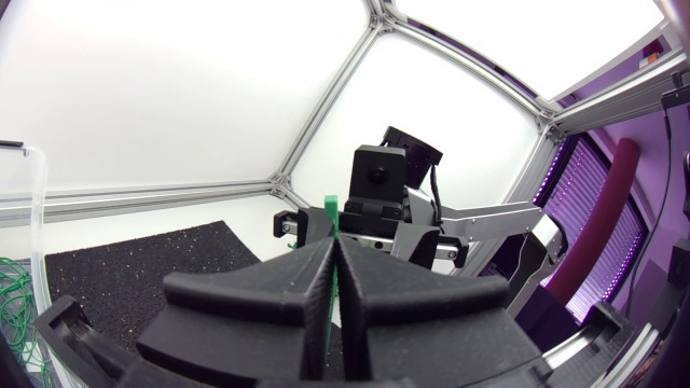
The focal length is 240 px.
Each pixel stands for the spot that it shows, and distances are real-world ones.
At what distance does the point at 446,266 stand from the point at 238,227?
2.192 feet

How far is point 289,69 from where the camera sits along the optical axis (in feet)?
2.029

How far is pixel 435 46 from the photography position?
2.279 ft

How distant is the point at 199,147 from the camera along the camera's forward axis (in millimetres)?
523

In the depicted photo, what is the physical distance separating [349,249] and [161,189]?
54.1 centimetres

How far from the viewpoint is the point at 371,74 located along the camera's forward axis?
0.802 metres

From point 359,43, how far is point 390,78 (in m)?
0.175

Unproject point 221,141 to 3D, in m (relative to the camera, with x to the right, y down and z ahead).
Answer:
(-0.290, -0.087, 0.575)

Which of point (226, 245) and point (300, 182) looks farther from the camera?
point (300, 182)

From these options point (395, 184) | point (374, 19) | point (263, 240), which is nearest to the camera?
point (395, 184)

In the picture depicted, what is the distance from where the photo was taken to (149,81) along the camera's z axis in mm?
313

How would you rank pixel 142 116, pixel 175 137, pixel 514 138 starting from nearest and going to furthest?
1. pixel 142 116
2. pixel 175 137
3. pixel 514 138

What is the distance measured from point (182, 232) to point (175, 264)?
95 millimetres

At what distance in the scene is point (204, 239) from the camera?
449mm

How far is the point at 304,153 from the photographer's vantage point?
0.899m

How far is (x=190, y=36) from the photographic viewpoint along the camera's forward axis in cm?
32.8

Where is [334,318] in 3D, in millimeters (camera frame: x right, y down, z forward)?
(0, 308, 464)

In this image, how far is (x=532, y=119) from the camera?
0.611 m

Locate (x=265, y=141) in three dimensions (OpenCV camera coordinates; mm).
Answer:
(-216, -106, 739)

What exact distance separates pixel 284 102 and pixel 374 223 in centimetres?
59.3

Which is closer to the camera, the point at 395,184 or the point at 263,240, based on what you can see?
the point at 395,184

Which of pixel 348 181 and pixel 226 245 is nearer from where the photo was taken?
pixel 226 245

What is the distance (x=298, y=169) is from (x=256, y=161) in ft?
0.639
